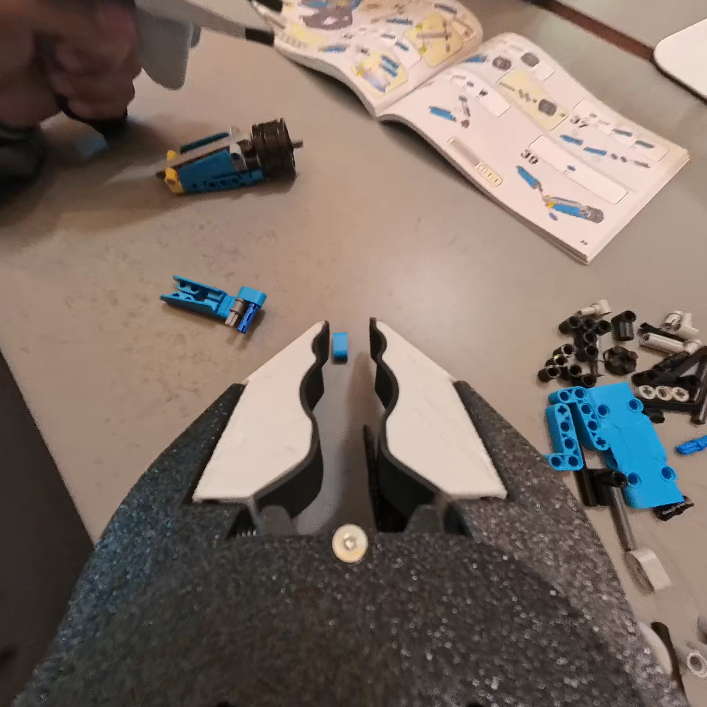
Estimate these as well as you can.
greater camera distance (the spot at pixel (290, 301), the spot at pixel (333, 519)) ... spot at pixel (290, 301)
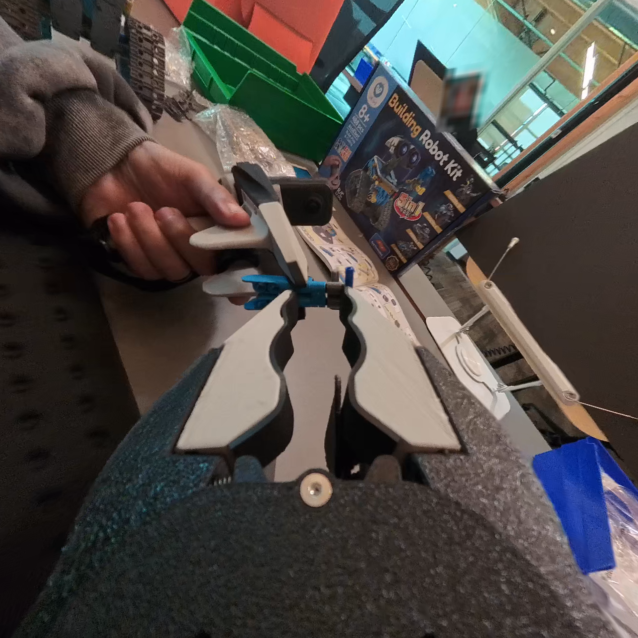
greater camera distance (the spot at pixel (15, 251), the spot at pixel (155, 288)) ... spot at pixel (155, 288)
